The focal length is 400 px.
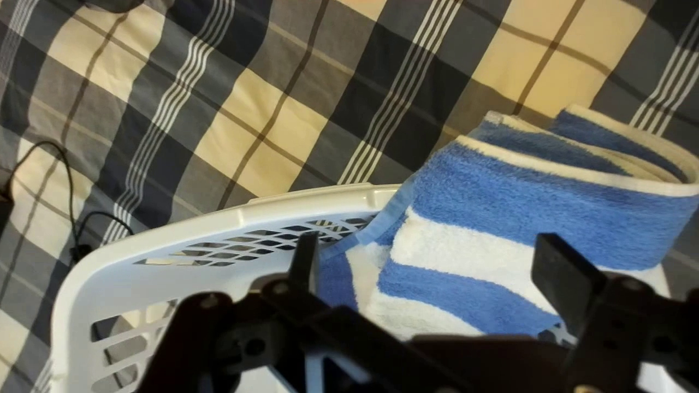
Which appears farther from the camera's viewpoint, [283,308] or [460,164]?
[460,164]

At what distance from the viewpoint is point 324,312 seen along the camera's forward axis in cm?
9.7

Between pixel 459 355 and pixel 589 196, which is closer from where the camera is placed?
pixel 459 355

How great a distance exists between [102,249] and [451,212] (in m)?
0.36

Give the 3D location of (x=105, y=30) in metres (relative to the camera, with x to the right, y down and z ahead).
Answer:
(-0.406, -0.277, 0.659)

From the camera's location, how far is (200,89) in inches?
24.76

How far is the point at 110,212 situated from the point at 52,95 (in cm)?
22.7

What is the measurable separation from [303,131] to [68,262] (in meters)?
0.49

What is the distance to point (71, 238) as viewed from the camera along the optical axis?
701mm

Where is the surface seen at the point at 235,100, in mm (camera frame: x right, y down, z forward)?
(-179, -150, 611)

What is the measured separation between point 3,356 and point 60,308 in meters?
0.51

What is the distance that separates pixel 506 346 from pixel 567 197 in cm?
21.6

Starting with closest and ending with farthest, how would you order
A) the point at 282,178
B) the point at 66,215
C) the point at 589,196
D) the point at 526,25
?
1. the point at 589,196
2. the point at 526,25
3. the point at 282,178
4. the point at 66,215

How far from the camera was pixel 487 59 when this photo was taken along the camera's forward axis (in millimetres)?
528

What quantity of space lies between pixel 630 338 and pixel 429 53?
0.51 m

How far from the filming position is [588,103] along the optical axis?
508mm

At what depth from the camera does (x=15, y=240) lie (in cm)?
72.9

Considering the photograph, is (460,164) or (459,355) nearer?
(459,355)

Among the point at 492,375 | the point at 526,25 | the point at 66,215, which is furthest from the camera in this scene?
the point at 66,215

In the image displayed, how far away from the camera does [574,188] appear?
0.27 meters

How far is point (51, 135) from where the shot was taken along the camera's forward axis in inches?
27.32

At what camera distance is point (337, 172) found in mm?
579

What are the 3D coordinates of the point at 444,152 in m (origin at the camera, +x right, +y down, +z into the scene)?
(0.067, -0.034, 0.292)
